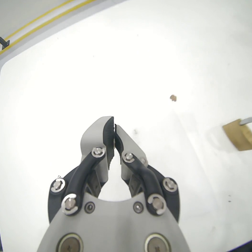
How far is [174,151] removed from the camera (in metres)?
0.183

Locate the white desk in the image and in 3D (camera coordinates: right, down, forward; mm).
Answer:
(68, 83), at (-131, -97, 251)

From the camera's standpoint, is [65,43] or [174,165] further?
[65,43]

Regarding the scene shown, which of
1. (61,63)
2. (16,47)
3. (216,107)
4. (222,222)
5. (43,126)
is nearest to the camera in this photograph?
(222,222)

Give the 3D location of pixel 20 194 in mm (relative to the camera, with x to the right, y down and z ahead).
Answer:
(-200, 130, 189)

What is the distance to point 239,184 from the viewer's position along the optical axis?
0.161 meters

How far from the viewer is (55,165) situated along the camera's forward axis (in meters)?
0.198

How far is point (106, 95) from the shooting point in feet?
0.750

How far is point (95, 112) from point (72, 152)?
87mm

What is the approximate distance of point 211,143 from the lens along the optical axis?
18.1 cm

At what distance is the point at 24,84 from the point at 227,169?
0.466m

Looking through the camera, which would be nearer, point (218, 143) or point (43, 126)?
point (218, 143)

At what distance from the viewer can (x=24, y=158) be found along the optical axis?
0.210m

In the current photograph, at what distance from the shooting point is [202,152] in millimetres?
179

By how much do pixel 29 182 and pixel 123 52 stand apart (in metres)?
0.332

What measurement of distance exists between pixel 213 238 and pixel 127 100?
0.247 m

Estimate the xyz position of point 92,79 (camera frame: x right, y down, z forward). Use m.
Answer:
(-0.074, -0.101, 0.246)

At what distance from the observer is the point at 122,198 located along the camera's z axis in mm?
170
